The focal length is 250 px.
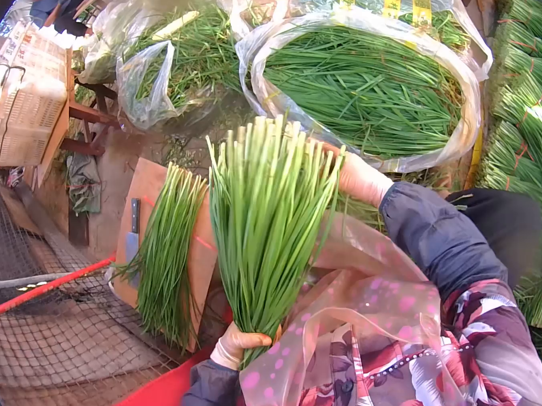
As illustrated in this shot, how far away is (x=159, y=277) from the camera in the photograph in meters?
0.571

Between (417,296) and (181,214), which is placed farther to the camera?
(181,214)

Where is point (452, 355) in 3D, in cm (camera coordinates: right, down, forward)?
(15.6, 13.9, 14.2)

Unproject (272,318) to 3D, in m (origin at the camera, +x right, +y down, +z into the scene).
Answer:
(-0.001, 0.157, 0.310)

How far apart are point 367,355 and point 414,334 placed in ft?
0.177

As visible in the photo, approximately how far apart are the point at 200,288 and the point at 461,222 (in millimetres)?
559

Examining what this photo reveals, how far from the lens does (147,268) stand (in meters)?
0.582

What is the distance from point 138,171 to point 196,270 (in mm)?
341

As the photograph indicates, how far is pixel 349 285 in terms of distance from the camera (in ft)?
1.185

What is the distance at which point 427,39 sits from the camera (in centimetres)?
42.1

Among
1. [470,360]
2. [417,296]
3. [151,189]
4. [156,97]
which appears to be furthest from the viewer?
[151,189]

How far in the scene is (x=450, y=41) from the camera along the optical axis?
47.4cm

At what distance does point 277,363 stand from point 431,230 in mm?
247

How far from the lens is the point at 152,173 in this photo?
641 millimetres

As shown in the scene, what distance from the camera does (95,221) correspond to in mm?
1157

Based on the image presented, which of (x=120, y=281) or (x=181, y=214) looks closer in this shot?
(x=181, y=214)

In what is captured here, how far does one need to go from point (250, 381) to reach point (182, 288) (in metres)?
0.416

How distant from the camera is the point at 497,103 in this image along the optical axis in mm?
474

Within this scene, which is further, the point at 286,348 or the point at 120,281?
the point at 120,281

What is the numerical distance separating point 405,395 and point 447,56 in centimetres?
67.1

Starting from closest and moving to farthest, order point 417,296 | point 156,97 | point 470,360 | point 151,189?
point 470,360 < point 417,296 < point 156,97 < point 151,189

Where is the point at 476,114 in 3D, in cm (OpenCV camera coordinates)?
(49.4, -22.6, 41.7)

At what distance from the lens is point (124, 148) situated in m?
1.072
